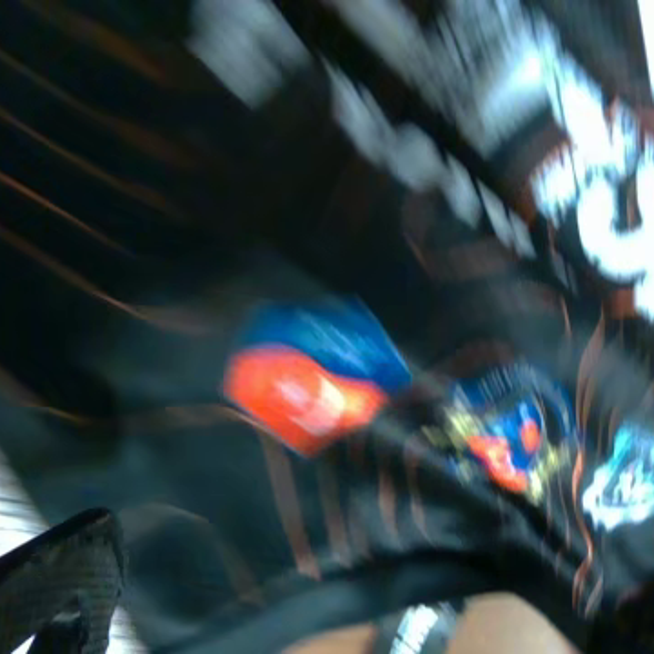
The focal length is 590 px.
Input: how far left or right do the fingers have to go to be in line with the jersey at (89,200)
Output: 5.9 cm left.
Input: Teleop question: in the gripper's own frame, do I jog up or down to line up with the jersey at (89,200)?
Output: Up.
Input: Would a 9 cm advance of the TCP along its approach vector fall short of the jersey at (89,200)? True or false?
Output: False.
